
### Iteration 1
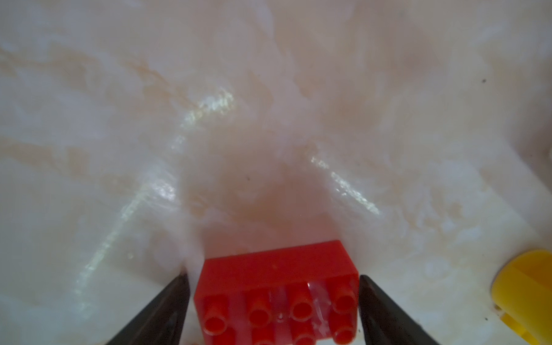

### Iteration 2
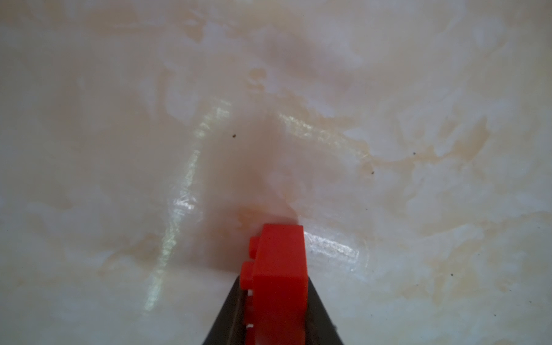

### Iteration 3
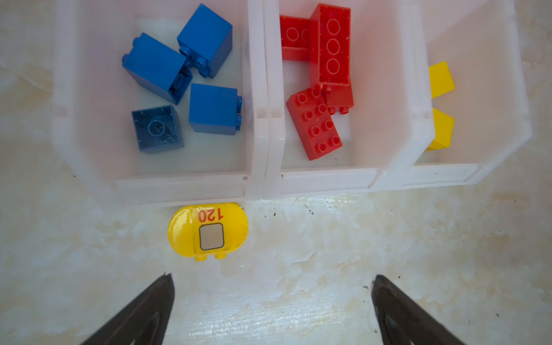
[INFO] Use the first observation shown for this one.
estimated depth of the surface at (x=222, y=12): 6.6 cm
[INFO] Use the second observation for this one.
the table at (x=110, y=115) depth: 8.0 cm
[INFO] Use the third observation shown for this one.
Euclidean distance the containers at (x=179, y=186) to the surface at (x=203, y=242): 4.6 cm
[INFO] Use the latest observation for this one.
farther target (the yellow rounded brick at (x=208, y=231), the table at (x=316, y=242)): The table
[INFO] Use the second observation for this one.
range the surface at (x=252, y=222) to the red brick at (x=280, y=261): 2.7 cm
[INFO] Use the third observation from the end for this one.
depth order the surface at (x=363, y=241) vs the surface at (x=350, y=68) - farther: The surface at (x=363, y=241)
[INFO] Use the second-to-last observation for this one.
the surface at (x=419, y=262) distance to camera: 11.9 cm
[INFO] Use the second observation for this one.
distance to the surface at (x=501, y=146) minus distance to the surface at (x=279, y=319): 3.1 cm
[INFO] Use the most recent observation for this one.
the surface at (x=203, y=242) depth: 16.6 cm
